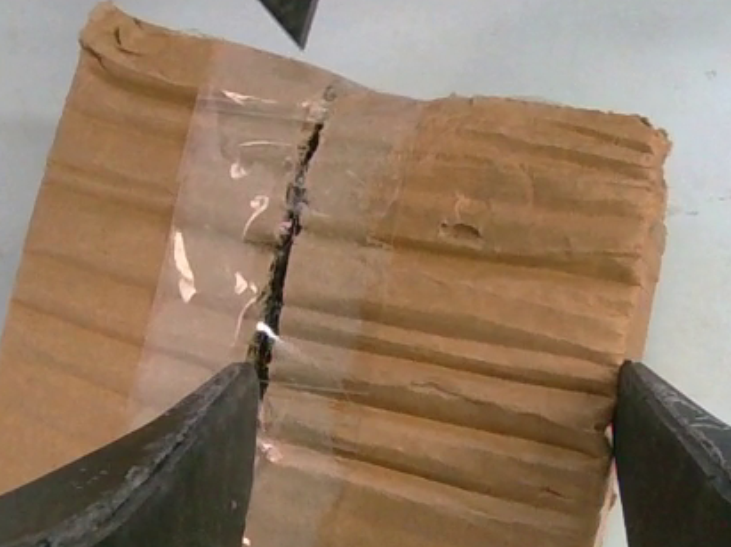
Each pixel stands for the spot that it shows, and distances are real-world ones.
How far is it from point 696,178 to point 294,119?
0.790 ft

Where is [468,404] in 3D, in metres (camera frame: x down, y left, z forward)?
(0.024, -0.020, 0.141)

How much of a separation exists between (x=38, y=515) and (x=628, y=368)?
9.5cm

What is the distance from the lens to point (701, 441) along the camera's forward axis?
9.6cm

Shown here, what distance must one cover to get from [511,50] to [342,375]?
0.265m

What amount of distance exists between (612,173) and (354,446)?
0.233ft

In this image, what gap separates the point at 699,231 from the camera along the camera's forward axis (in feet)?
1.084

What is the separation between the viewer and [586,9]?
0.358 m

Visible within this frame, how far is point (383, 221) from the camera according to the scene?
14.8cm

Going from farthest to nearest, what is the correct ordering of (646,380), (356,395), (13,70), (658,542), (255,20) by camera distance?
(13,70)
(255,20)
(356,395)
(646,380)
(658,542)

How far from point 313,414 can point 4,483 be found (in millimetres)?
76

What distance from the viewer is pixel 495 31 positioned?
372mm

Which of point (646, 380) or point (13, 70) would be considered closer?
point (646, 380)

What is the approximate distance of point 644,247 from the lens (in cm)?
13.6

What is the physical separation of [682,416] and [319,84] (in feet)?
0.314

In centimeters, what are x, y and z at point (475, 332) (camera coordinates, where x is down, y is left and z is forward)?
(1.1, -2.1, 14.2)

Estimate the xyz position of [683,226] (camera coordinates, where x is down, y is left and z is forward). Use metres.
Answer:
(-0.021, -0.145, 0.333)

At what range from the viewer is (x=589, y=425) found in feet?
0.442

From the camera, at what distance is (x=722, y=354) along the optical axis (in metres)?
0.322

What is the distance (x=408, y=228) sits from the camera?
0.480 ft

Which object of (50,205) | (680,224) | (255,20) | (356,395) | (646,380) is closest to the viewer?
(646,380)

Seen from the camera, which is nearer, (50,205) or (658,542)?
(658,542)
